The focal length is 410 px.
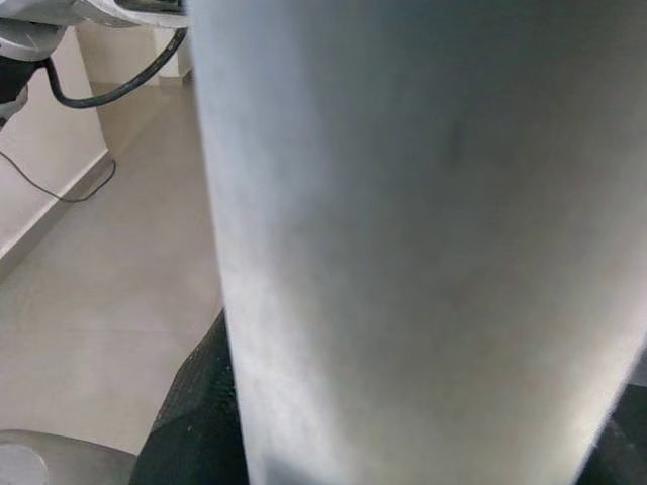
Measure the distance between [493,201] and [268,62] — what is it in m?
0.030

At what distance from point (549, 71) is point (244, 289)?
46 millimetres

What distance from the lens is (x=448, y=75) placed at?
0.139ft

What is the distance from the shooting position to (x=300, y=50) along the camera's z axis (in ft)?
0.146

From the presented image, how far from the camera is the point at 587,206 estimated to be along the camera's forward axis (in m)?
0.046

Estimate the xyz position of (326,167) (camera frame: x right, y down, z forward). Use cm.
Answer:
(0.0, -0.8, 4.8)

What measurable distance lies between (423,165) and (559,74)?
1.6cm

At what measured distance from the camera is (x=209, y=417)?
0.212 feet

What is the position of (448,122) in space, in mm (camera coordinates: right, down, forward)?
(13, -12, 44)

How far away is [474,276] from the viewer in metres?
0.049

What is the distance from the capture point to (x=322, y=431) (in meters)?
0.062

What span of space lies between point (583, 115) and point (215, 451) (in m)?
0.066

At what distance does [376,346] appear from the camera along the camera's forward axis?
0.178 ft

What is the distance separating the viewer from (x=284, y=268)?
54mm

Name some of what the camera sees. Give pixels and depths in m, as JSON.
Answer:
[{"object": "held leg", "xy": [404, 252], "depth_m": 0.049}]
